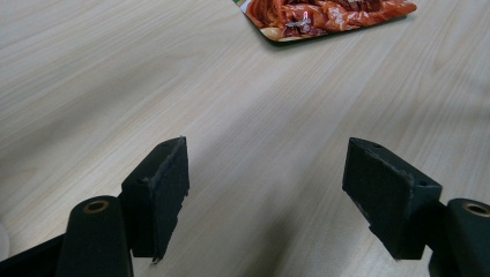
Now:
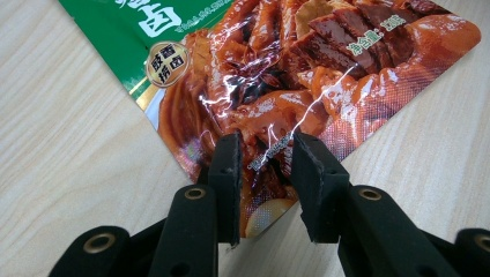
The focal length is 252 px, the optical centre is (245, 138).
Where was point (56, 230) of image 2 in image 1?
[190, 46]
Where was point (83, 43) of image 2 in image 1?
out of view
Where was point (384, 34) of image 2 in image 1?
out of view
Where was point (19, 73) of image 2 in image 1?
out of view
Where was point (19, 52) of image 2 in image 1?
out of view
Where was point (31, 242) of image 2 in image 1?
[178, 48]
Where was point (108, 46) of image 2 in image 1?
out of view
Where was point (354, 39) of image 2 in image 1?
out of view
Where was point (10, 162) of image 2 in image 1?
[165, 22]
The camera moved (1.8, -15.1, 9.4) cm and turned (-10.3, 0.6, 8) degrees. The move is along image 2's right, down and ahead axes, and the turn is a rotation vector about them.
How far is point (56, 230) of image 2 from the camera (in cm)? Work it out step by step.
In image 1: (190, 46)
Lens distortion: small
Corrected for the turn = (190, 46) rotated by (10.3, -0.6, -8) degrees = (166, 0)
Parallax in y = 0 - 230 = -230 px
Pixels from centre = 0 - 138 = -138 px
Depth = (focal length * move down - pixels from centre * move ahead) / parallax = (252 * (-15.1) - (-138) * 9.4) / (-230) = (-3805.2 - (-1297.2)) / (-230) = -2508 / (-230) = 10.9 cm
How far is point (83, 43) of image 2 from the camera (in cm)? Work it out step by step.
In image 1: out of view, so can't triangulate
Estimated depth ~ 14.8 cm
